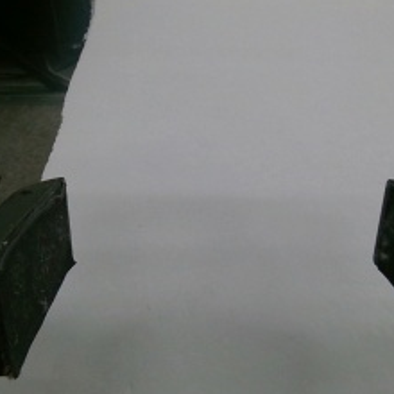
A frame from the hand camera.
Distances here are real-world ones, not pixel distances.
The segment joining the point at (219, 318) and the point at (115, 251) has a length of 4.2 centimeters.
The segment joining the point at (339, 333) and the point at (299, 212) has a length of 4.7 centimeters.
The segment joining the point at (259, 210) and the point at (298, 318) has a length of 4.3 centimeters.
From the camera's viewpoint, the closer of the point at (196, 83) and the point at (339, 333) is the point at (339, 333).
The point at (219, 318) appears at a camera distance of 12.0 centimeters.
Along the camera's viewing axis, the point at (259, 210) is 14.9 centimeters out.
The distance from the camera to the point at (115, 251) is 13.4 centimeters.
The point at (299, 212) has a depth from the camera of 14.9 centimeters.
